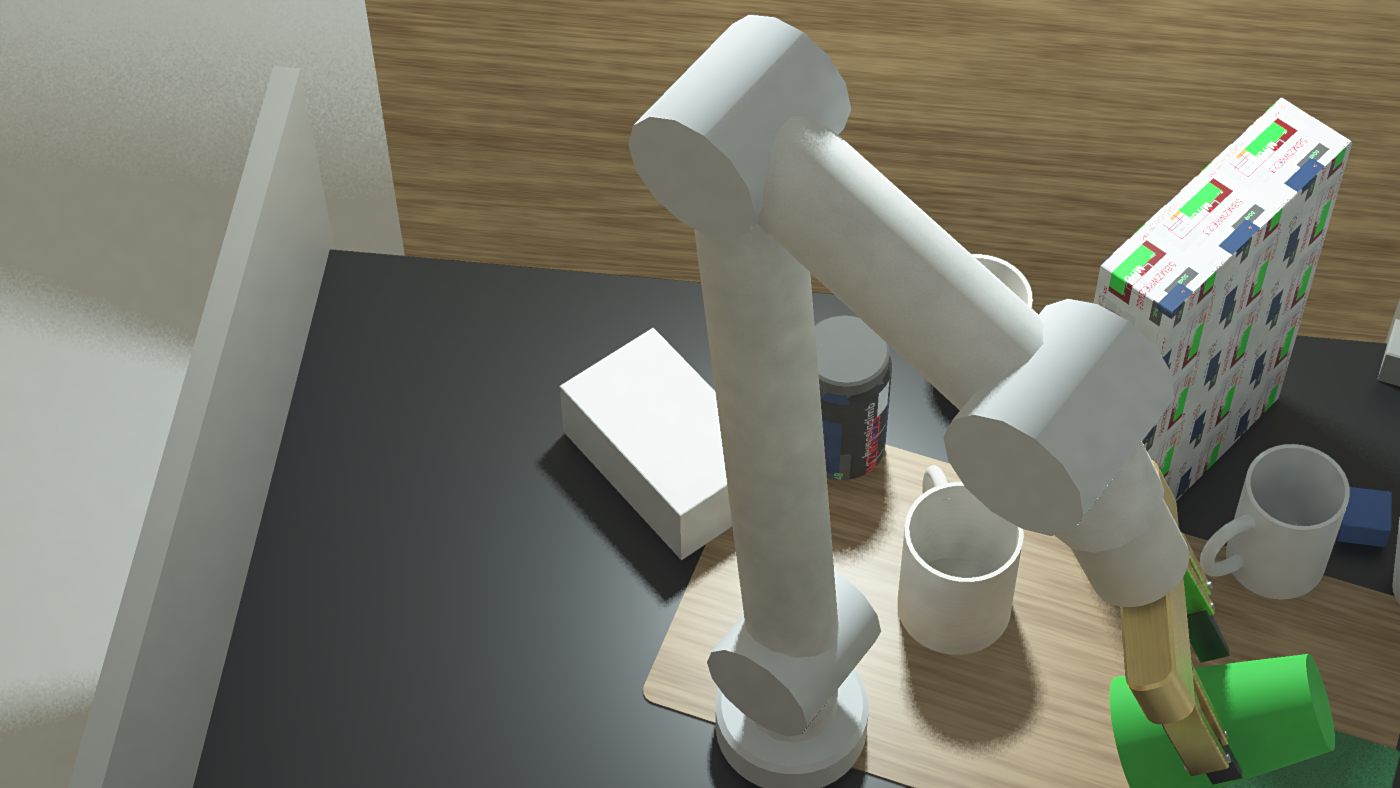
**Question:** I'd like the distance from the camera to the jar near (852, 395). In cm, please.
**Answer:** 187 cm

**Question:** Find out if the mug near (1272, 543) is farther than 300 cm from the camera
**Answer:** nope

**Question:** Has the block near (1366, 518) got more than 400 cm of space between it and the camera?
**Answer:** nope

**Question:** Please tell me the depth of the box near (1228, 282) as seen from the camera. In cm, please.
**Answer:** 173 cm

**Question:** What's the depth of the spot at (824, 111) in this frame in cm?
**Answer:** 136 cm

